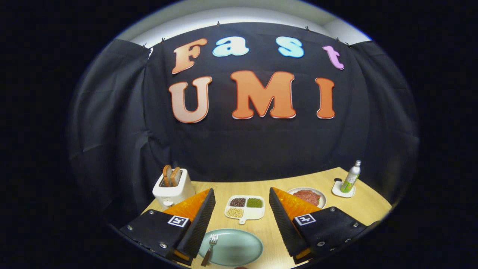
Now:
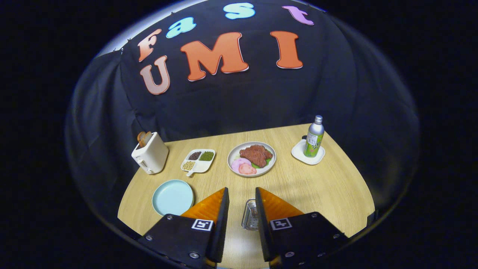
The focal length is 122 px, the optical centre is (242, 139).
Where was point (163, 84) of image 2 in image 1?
[197, 113]
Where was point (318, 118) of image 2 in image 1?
[358, 162]
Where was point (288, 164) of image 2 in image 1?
[332, 201]
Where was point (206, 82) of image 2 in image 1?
[250, 123]
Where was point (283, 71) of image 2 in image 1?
[320, 121]
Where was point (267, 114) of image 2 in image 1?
[301, 160]
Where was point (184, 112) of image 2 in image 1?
[215, 150]
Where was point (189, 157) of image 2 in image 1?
[231, 204]
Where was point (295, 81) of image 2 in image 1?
[327, 130]
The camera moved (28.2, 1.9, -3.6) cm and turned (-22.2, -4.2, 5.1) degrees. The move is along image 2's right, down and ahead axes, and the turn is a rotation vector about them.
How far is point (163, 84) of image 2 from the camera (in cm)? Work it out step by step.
Match in image 1: (197, 113)
Lens distortion: too large to triangulate
Depth ≈ 61.1 cm
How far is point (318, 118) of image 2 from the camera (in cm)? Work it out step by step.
Match in image 1: (358, 162)
Lens distortion: too large to triangulate
Depth ≈ 35.5 cm
